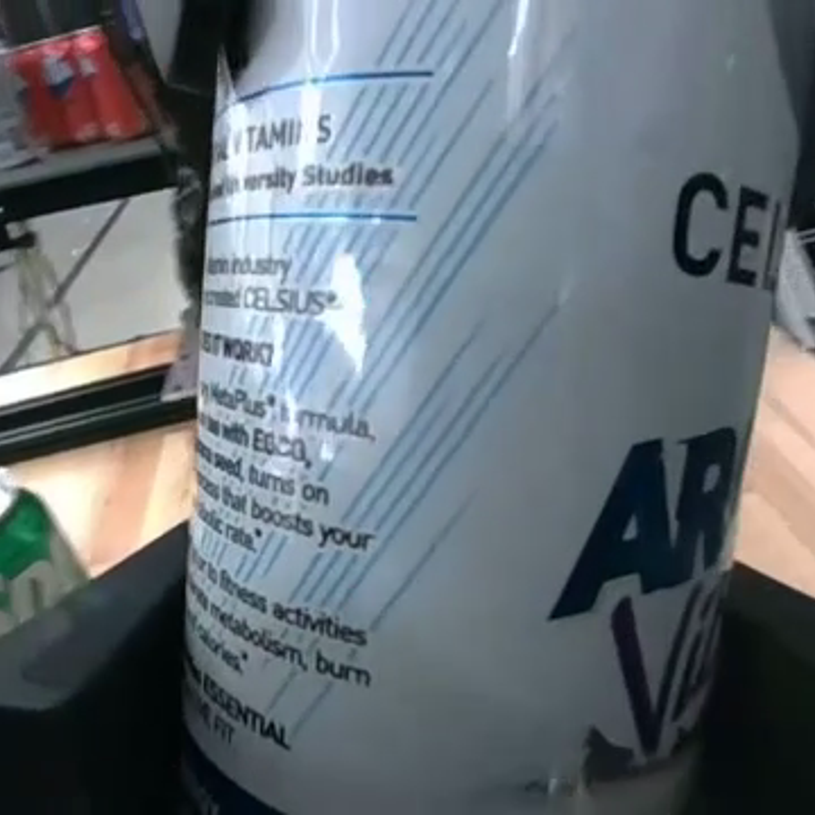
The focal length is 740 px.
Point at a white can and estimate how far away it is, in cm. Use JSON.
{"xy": [492, 408], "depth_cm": 5.9}
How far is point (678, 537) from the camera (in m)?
0.063
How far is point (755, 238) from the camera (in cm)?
6.3
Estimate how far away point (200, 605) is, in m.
0.074
